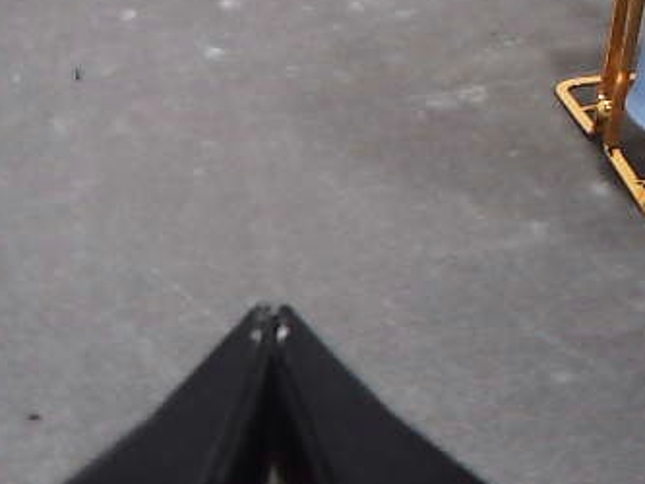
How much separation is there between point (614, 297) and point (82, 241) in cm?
20.3

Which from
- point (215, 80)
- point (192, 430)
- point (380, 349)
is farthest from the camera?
point (215, 80)

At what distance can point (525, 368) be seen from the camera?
0.295 m

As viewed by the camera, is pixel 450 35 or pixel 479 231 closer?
pixel 479 231

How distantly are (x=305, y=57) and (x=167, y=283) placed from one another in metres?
0.197

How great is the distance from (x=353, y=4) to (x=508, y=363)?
0.305 m

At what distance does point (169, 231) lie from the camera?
1.165 ft

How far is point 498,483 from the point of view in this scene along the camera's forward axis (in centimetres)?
26.1

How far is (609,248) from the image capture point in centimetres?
34.3

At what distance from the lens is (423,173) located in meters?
0.386

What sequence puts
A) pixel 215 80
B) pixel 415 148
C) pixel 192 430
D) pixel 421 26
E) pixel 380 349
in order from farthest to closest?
pixel 421 26 → pixel 215 80 → pixel 415 148 → pixel 380 349 → pixel 192 430

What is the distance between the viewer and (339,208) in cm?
36.6

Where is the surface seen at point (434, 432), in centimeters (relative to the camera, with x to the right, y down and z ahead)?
(3.4, 5.7, 27.5)

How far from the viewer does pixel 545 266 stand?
336 mm

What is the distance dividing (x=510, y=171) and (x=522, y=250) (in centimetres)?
5.6

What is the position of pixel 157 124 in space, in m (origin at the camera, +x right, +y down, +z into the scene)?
(-0.080, -0.057, 0.422)

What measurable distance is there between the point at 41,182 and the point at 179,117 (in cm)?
7.8

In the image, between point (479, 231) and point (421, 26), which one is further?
point (421, 26)

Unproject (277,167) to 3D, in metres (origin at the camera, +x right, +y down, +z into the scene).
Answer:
(-0.020, -0.033, 0.391)

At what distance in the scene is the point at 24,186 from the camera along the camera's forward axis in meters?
0.382

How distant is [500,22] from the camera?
0.508 meters

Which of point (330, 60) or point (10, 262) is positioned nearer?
point (10, 262)

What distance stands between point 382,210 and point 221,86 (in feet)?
0.450
